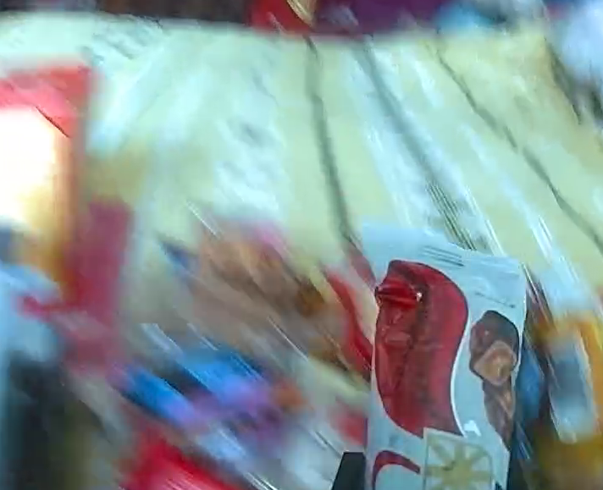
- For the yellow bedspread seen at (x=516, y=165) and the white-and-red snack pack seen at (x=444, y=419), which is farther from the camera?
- The yellow bedspread is the farther one.
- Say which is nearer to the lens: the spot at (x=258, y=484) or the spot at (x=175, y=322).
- The spot at (x=258, y=484) is closer.
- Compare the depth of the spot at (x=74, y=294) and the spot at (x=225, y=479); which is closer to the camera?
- It's the spot at (x=225, y=479).
